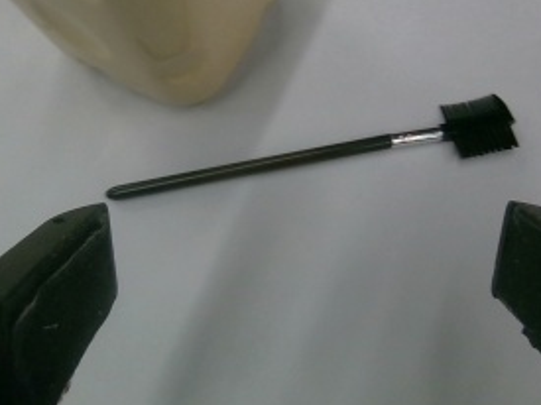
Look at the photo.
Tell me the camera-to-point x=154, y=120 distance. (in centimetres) 17.6 cm
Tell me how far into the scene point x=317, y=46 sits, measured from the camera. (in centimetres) 18.2 cm
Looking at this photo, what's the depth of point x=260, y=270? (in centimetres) 16.3 cm
